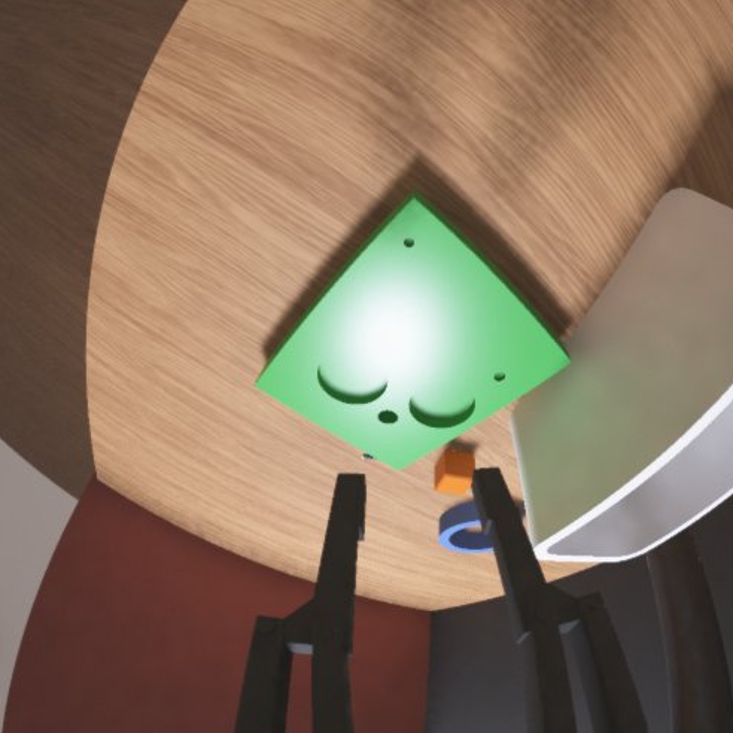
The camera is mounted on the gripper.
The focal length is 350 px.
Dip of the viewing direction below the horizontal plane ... 50°
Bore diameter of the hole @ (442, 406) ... 43 mm
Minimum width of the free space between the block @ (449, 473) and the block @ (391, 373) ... 27 mm
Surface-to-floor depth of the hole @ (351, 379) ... 7 mm
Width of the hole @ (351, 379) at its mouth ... 44 mm
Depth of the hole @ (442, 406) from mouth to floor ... 8 mm
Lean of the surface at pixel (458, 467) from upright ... 0°
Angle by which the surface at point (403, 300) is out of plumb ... 90°
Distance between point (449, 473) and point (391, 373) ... 112 mm
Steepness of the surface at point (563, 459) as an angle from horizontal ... 90°
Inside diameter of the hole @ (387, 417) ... 14 mm
